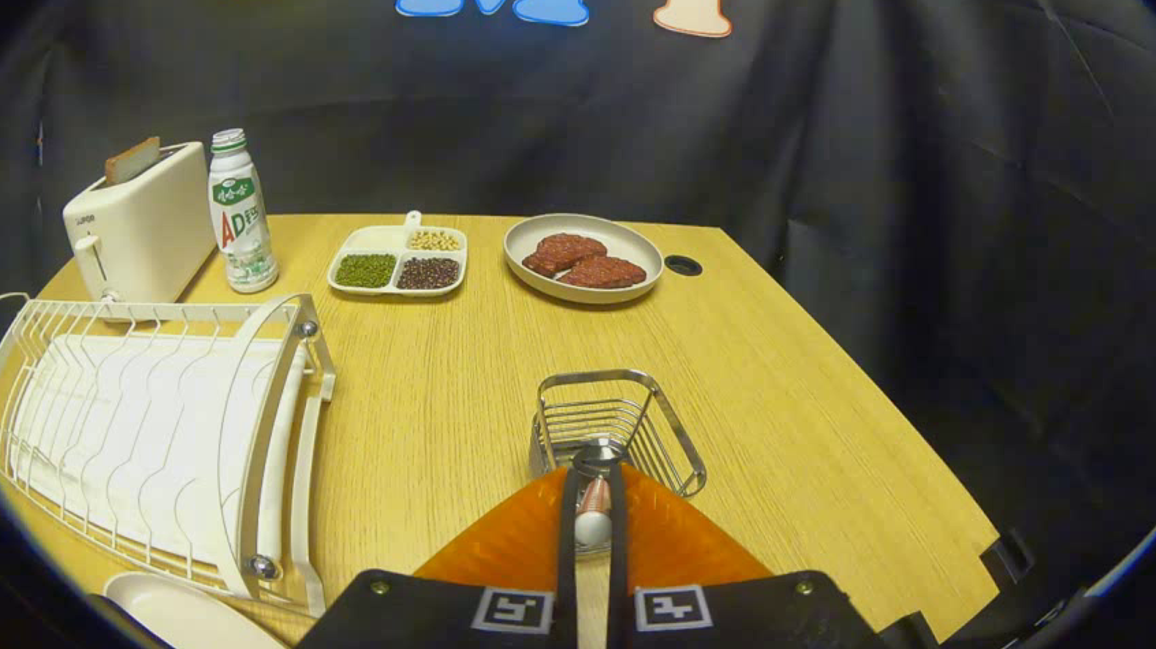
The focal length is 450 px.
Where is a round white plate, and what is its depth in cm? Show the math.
Position in the image: (530, 230)
Edges: (503, 243), (660, 274)
Size in the image = sqrt((660 - 503)**2 + (274 - 243)**2) = 160 px
Actual size ~ 20.7 cm
Distance from the camera = focal length * actual size / size in the image = 450 * 20.7 / 160 = 58.2 cm
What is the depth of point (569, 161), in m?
0.814
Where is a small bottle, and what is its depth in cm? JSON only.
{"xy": [234, 182], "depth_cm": 30.9}
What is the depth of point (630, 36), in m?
0.707
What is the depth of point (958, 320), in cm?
63.6
